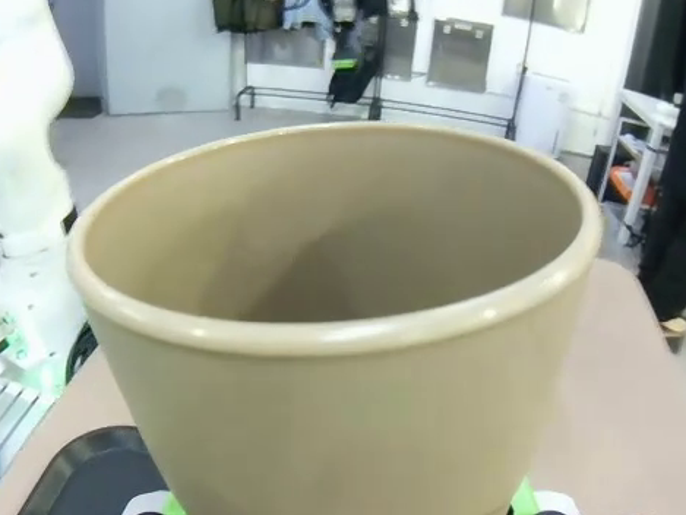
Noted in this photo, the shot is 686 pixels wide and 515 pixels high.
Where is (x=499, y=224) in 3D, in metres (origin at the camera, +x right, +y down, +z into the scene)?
(0.030, -0.007, 0.100)

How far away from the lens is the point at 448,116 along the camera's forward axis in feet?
12.384

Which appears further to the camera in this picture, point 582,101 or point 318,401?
point 582,101

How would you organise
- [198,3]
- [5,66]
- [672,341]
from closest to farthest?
[5,66]
[672,341]
[198,3]

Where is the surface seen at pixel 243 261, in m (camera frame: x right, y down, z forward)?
(-0.022, 0.001, 0.116)

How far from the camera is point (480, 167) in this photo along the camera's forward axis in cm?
10.1

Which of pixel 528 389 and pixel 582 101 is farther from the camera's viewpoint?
pixel 582 101

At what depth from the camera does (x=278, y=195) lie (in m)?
0.115

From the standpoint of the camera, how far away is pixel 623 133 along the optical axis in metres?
2.829

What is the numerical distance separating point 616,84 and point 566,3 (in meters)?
0.710

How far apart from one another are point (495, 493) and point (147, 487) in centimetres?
34.0

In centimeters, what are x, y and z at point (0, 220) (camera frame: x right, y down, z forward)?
(-39.7, -5.2, 52.9)

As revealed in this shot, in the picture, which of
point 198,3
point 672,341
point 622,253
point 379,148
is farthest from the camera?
point 198,3

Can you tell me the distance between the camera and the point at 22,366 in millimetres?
596

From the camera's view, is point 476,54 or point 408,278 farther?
point 476,54

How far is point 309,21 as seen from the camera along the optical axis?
3.392 meters

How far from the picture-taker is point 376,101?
3737 millimetres

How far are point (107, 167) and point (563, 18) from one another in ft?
10.473

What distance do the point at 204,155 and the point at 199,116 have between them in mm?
4090

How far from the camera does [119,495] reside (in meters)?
0.335

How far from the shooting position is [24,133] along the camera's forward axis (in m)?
0.471

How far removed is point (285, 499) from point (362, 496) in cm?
1.0

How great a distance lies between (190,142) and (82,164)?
736 mm
